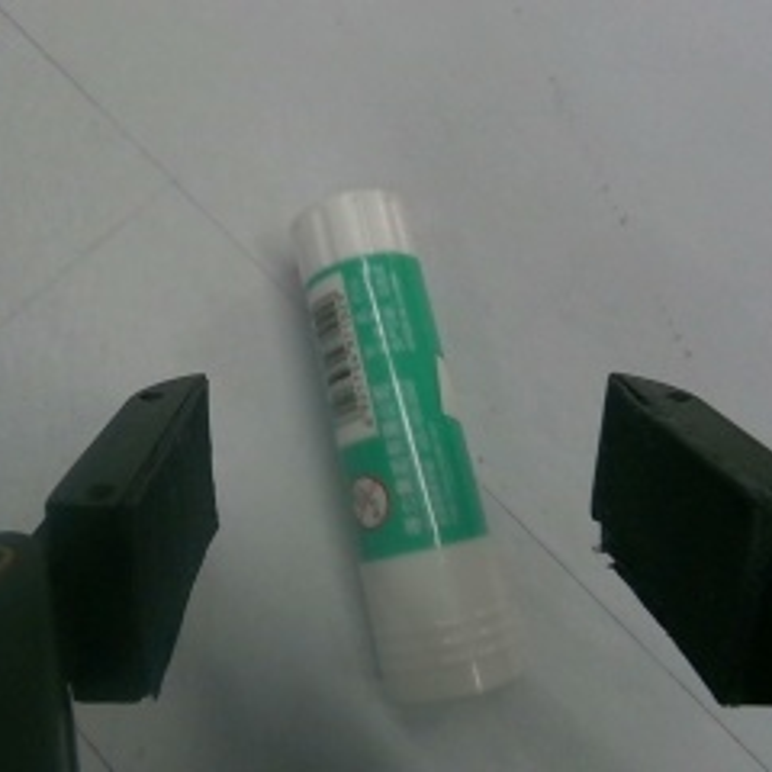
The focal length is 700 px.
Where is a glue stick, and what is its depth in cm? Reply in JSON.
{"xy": [403, 448], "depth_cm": 12.9}
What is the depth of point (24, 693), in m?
0.05
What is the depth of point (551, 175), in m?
0.17
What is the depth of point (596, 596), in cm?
14.8
